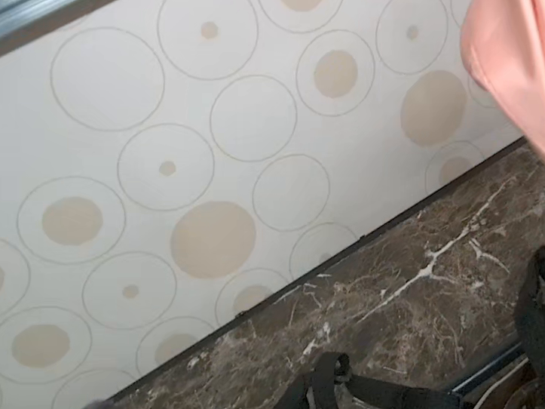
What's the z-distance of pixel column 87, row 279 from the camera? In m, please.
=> 0.658 meters.
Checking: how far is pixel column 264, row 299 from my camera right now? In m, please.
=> 0.719 meters.
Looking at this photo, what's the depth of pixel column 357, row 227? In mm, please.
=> 724 millimeters.
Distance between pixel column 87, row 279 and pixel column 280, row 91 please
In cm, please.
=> 30.2 centimeters.
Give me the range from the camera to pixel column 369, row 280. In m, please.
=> 0.636 meters.
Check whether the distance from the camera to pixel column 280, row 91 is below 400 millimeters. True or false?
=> False.
